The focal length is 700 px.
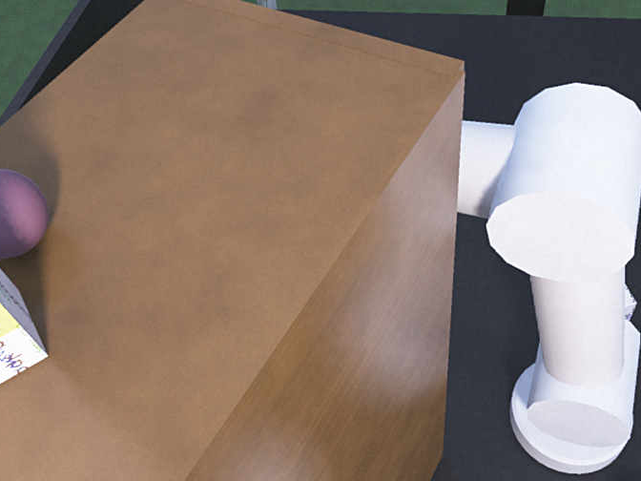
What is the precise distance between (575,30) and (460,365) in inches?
27.59

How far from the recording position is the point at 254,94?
370 millimetres

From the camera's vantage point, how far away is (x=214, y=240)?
0.313m

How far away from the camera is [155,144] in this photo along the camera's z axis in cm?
35.5

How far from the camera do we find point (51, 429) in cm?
26.6

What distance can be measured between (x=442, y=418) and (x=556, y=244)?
0.280 metres

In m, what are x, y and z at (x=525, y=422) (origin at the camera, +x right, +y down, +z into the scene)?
(0.231, 0.205, 0.782)

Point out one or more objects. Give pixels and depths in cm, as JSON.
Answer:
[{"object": "ball", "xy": [2, 211], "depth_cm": 29.3}]

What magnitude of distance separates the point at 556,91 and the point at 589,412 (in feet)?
1.077

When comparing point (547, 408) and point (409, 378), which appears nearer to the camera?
point (409, 378)

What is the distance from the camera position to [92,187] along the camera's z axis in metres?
0.342

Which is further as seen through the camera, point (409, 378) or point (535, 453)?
point (535, 453)

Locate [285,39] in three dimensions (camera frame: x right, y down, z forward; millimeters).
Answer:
(-20, -114, 395)

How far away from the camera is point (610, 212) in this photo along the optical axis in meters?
0.449

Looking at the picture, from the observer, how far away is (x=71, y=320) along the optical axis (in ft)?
0.971

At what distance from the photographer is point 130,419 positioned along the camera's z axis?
26.5 cm

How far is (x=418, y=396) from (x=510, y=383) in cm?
33.3

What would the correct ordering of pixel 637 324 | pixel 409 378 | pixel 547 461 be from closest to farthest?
pixel 409 378 < pixel 547 461 < pixel 637 324
